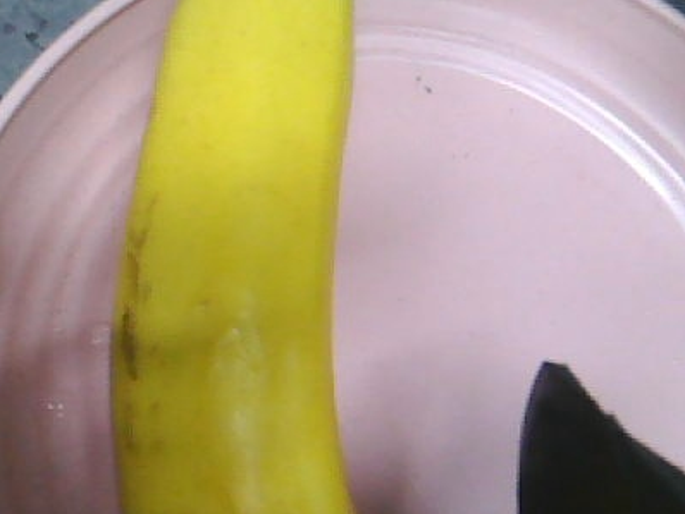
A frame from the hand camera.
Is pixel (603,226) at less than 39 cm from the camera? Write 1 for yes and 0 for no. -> 1
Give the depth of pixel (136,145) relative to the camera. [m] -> around 0.161 m
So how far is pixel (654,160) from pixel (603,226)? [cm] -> around 2.0 cm
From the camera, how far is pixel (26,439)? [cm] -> around 14.6 cm
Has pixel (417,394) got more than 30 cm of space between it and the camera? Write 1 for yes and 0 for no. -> 0
